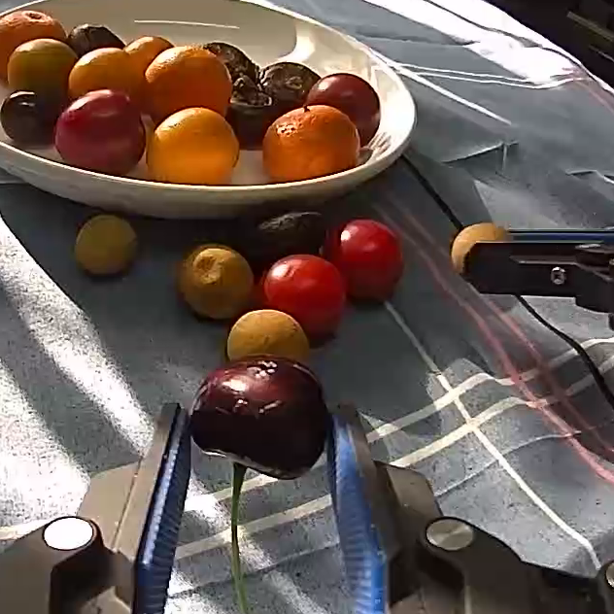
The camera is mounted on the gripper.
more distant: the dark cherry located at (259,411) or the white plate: the white plate
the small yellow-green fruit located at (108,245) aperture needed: 2.4 centimetres
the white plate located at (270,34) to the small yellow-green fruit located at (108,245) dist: 24.8 centimetres
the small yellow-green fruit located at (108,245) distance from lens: 21.8 centimetres
